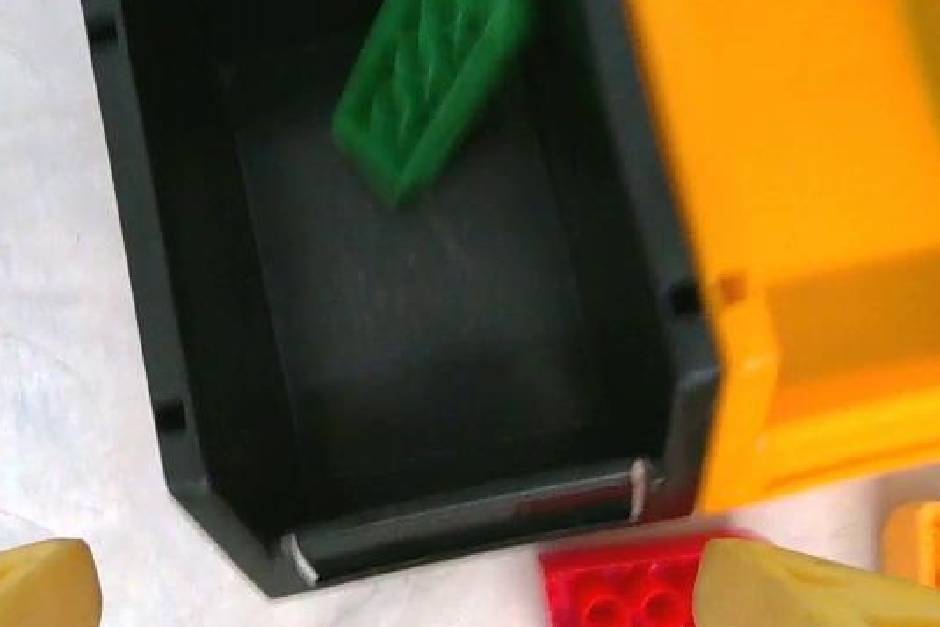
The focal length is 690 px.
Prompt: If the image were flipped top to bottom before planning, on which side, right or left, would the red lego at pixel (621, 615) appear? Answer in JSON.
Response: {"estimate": "right"}

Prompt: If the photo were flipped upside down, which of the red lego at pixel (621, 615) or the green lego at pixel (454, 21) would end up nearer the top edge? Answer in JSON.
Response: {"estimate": "the red lego"}

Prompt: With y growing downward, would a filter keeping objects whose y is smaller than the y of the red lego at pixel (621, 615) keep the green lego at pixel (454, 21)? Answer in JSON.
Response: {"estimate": "yes"}

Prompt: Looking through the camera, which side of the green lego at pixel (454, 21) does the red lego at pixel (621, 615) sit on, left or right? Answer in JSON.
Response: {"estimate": "right"}

